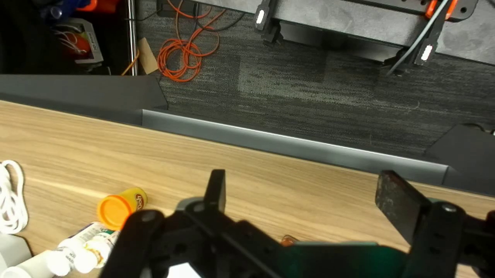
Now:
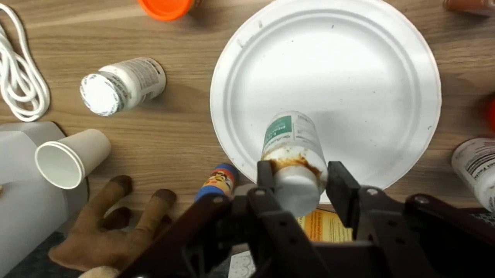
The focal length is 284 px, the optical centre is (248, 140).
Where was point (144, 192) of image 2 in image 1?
out of view
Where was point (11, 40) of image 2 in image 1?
[12, 181]
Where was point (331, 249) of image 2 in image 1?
on the gripper
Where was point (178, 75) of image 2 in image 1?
hidden
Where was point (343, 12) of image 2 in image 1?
hidden
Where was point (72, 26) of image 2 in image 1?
[57, 188]
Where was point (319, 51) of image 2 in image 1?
hidden
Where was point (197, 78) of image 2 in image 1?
hidden
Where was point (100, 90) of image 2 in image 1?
[59, 261]
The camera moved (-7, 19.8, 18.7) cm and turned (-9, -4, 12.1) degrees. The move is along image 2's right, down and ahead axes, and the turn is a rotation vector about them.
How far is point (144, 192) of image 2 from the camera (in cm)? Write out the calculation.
In image 1: out of view, so can't triangulate
Depth by eye ~ 40.7 cm
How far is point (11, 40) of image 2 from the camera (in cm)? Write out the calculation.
In image 1: (12, 181)
Lens distortion: small
With the camera's turn undone = (12, 181) rotated by (9, 4, -12.1) degrees = (56, 178)
Disparity in y = 178 - 40 = 138 px
Pixels from centre = 178 - 140 = 38 px
Depth = (focal length * move down - pixels from centre * move ahead) / disparity = (284 * 19.8 - 38 * 18.7) / 138 = (5623.2 - 710.6) / 138 = 4912.6 / 138 = 35.6 cm
